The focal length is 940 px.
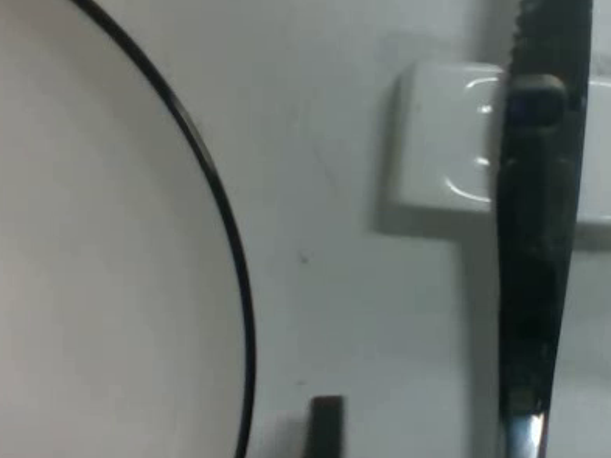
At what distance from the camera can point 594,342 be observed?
213 millimetres

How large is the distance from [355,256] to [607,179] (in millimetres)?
58

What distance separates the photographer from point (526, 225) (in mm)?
196

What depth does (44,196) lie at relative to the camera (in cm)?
21.5

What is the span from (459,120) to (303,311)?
2.21 inches

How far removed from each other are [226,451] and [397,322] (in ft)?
0.16

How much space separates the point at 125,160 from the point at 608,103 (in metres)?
0.11

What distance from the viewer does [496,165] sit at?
0.653 ft

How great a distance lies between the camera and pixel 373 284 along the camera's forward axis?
0.705ft

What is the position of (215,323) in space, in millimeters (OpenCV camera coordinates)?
(-20, 21, 212)

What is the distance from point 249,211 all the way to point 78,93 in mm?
45

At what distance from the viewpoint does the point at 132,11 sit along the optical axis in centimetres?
21.6

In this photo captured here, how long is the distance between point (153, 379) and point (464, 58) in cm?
10.1

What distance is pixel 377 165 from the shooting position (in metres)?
0.21

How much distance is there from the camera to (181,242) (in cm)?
21.3

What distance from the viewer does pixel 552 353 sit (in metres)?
0.20

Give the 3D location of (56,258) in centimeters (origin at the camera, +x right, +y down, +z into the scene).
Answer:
(-5.5, 0.7, 21.5)

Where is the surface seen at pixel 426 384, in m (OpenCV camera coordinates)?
(0.028, 0.036, 0.215)
